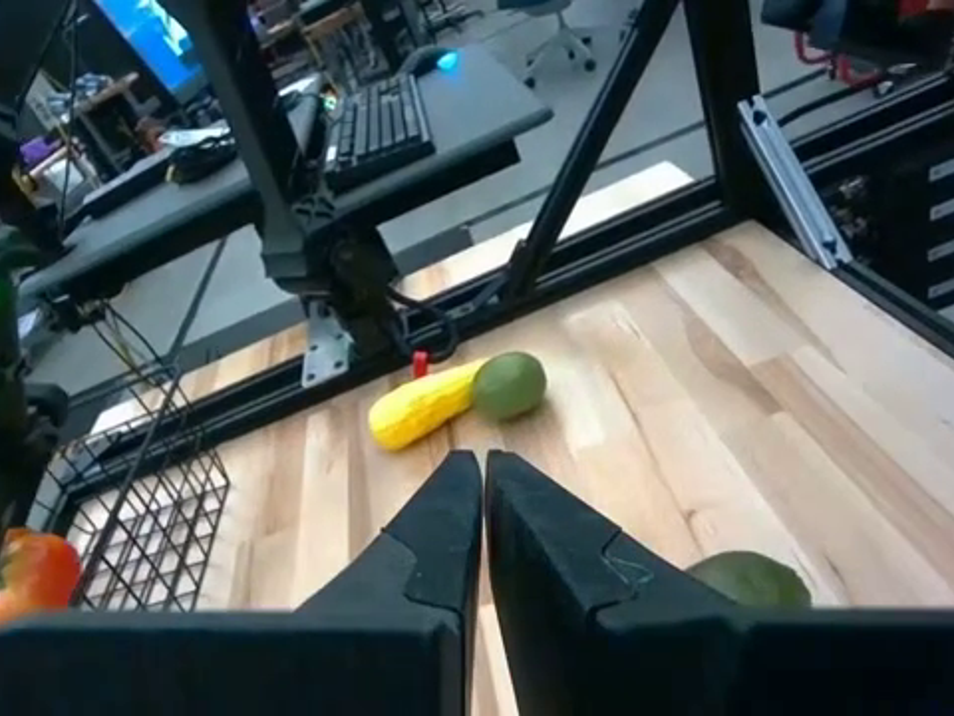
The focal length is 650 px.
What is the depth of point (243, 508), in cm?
55.8
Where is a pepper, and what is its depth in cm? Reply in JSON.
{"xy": [40, 563], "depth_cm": 42.0}
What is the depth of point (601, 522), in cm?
7.8
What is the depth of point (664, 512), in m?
0.385
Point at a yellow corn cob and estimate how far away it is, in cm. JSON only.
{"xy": [428, 400], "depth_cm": 51.5}
